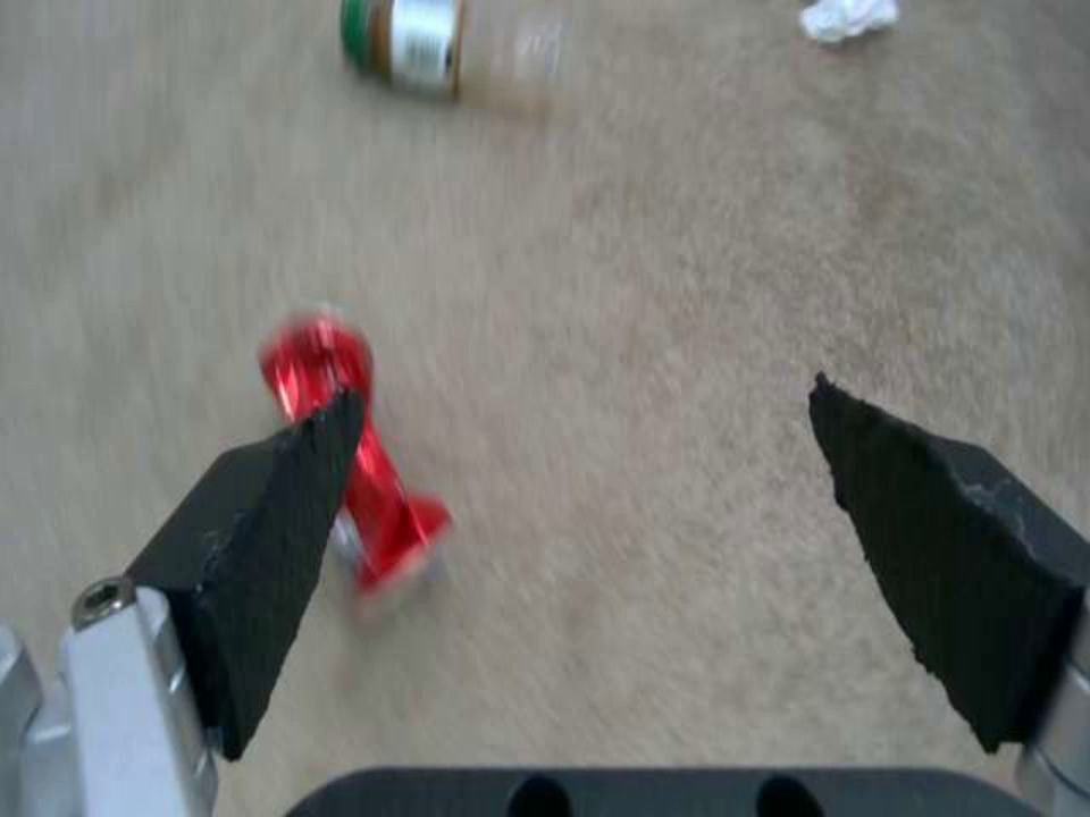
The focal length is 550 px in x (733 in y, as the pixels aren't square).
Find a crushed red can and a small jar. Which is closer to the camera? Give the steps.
Crushed red can: at (369, 489), depth ~ 25.2 cm
Small jar: at (454, 45), depth ~ 41.0 cm
Depths: 25.2 < 41.0
Answer: crushed red can
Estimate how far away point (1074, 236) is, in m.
0.490
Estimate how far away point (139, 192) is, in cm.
36.4
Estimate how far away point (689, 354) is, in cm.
37.4
